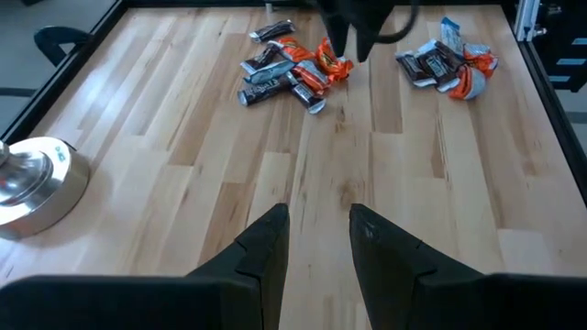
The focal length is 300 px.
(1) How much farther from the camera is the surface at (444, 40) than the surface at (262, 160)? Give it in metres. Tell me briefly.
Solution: Approximately 0.077 meters.
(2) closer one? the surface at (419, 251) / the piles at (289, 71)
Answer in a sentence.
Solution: The surface at (419, 251) sits closer.
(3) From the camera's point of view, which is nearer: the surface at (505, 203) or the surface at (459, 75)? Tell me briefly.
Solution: Looks like the surface at (505, 203).
